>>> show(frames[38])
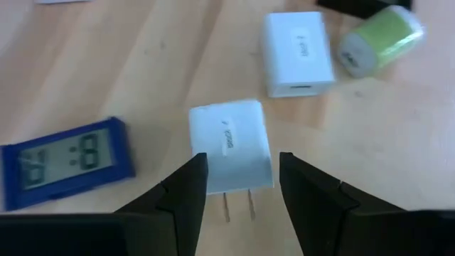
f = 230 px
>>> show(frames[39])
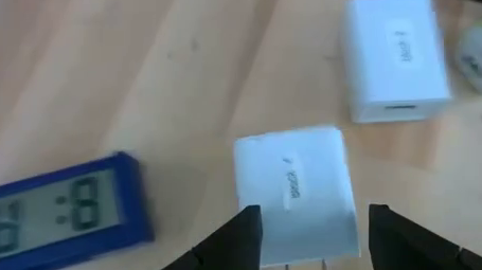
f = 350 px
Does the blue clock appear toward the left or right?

left

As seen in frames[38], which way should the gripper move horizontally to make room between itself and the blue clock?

right

